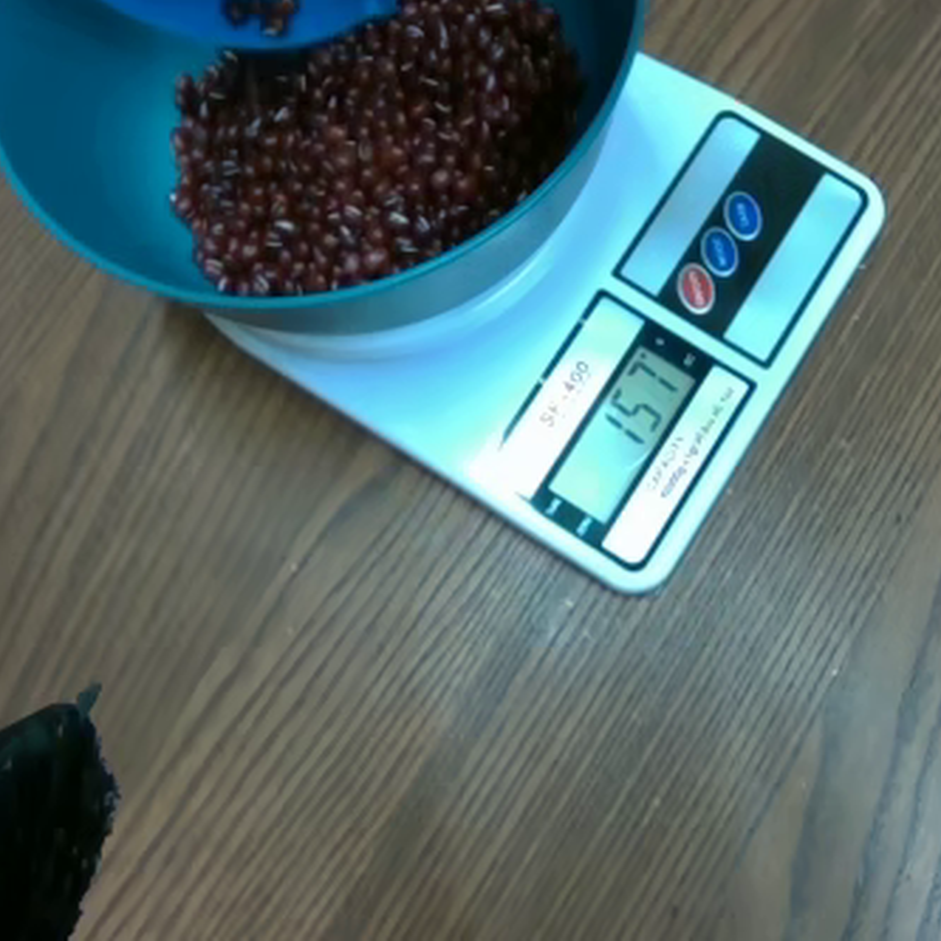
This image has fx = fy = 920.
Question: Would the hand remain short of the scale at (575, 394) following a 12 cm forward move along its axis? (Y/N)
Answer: Y

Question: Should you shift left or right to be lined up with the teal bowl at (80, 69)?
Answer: left

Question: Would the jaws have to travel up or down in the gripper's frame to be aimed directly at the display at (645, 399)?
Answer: down

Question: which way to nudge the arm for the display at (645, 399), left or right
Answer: right

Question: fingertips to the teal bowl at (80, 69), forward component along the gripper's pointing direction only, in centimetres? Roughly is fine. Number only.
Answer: 20

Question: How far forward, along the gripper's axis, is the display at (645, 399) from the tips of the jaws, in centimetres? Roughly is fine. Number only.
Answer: 18

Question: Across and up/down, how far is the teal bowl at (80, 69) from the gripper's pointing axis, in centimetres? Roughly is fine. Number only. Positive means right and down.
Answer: [-13, -5]

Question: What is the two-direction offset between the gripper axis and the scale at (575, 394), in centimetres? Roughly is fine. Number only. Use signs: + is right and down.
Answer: [1, 4]

